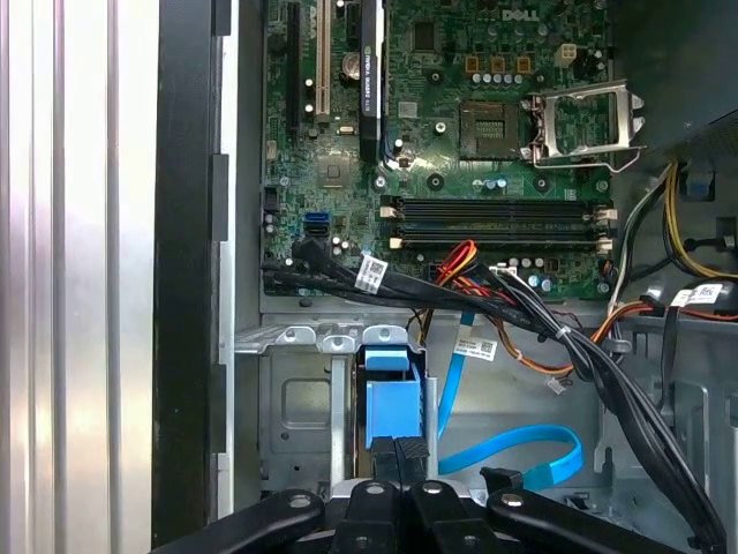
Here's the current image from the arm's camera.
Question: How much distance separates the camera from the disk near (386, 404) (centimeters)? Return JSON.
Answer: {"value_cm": 17.6}

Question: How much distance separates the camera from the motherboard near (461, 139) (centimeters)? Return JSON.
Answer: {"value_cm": 31.9}

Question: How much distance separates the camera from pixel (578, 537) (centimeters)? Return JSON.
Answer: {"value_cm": 9.5}

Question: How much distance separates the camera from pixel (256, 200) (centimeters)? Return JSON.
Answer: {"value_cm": 31.4}

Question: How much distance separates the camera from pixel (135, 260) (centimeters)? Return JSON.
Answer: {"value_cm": 33.3}

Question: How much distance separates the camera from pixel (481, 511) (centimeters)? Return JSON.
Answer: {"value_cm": 11.1}

